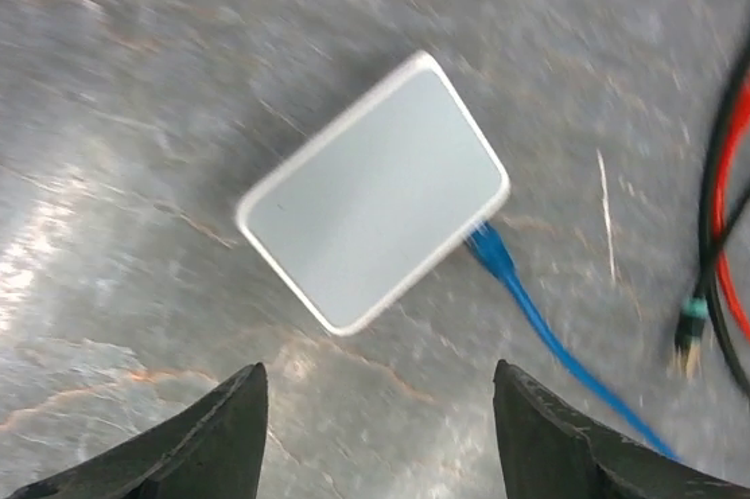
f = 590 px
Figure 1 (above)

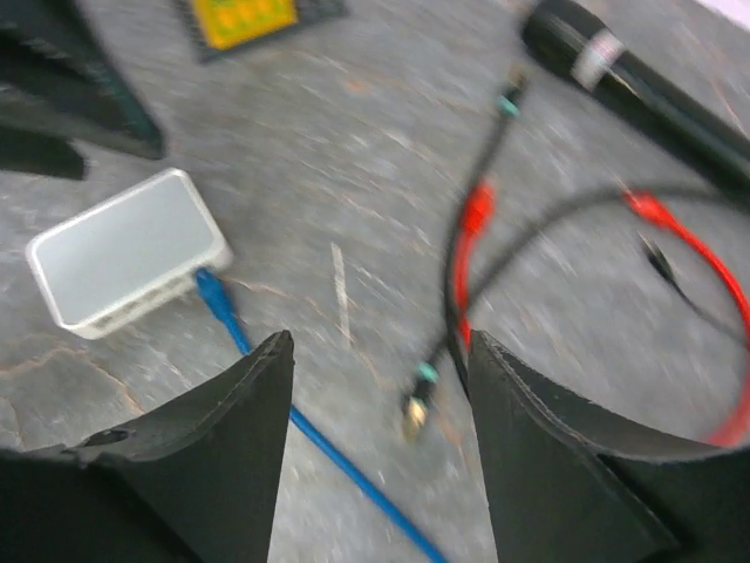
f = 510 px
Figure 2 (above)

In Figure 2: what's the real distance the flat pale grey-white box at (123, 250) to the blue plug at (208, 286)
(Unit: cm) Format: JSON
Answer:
{"answer_cm": 5.7}
